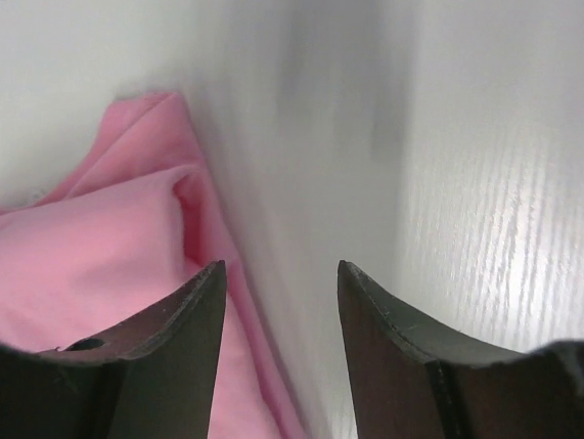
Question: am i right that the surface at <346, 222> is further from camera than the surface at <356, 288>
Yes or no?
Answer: yes

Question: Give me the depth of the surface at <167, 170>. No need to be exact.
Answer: 197mm or so.

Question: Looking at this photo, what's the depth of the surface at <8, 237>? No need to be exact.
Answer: Around 226mm.

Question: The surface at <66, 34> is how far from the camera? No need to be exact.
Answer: About 217mm from the camera.

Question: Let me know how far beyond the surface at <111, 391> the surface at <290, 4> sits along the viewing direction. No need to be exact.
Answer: Roughly 128mm farther from the camera.

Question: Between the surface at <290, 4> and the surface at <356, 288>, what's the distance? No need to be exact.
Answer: Looks like 135mm.

